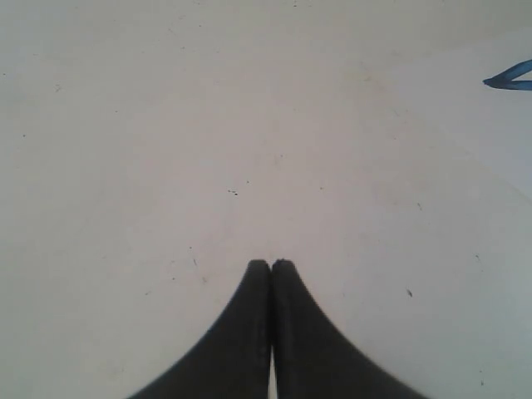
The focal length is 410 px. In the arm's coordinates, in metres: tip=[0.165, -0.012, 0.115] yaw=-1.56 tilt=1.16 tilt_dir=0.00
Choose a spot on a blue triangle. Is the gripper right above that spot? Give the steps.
Blue triangle: at (511, 76)
Spot straight below the gripper: below the image
Offset right in the image ≈ 0.258 m
Offset up in the image ≈ 0.322 m
Image right, in the arm's axes = (cos(yaw), sin(yaw)) = (cos(-1.56), sin(-1.56)) = (0.011, -1.000)
Image up, in the arm's axes = (-sin(yaw), cos(yaw)) = (1.000, 0.011)
Move = offset right · image right + offset up · image up = 0.258 · (0.011, -1.000) + 0.322 · (1.000, 0.011) = (0.325, -0.254) m
New position = tip + move = (0.165, -0.012) + (0.325, -0.254) = (0.490, -0.266) m
Length of the move = √(0.325² + (-0.254)²) = 0.412 m
Lined up (within 0.02 m)? 0.412 ≥ 0.02, so no
